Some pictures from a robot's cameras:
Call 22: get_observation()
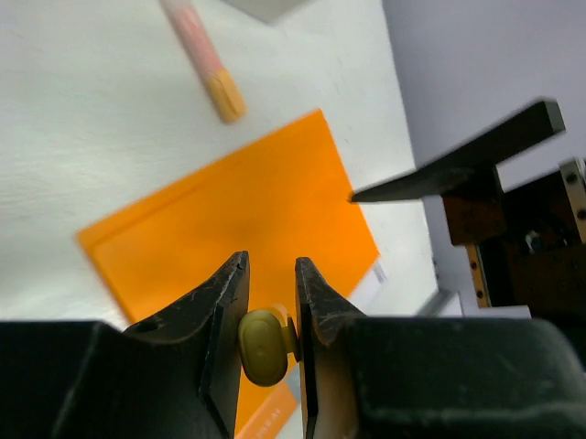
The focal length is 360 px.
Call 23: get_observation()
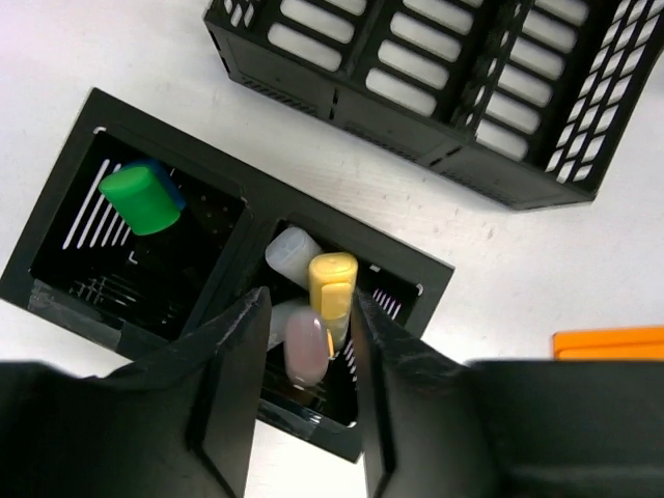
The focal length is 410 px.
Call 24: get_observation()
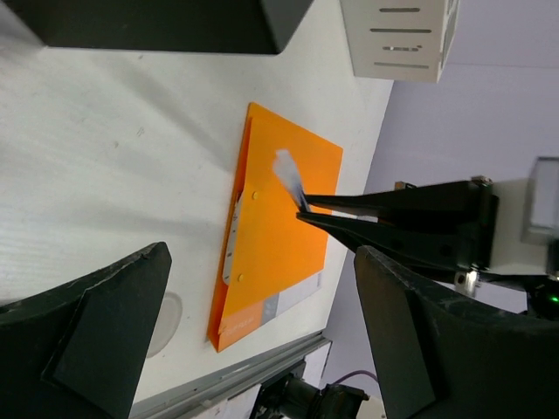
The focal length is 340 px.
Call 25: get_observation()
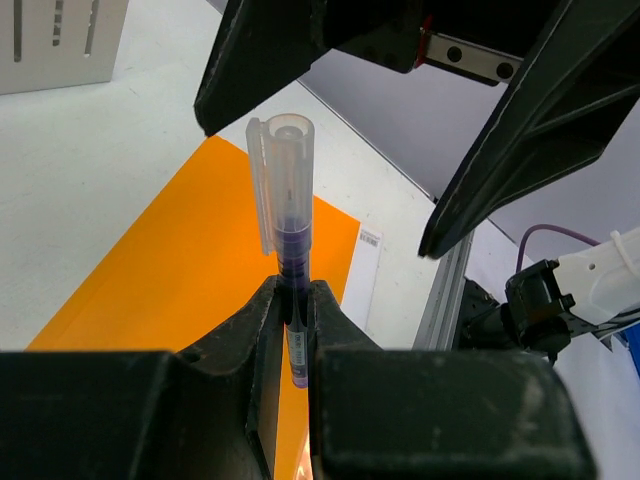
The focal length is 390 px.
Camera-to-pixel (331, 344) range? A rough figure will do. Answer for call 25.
8 cm
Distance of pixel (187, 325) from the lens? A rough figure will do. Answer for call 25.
32 cm
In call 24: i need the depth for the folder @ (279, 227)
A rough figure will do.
42 cm
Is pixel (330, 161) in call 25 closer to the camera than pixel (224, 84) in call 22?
no
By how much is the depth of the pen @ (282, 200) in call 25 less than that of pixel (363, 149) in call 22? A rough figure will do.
41 cm
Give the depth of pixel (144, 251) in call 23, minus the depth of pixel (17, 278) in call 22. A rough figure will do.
8 cm
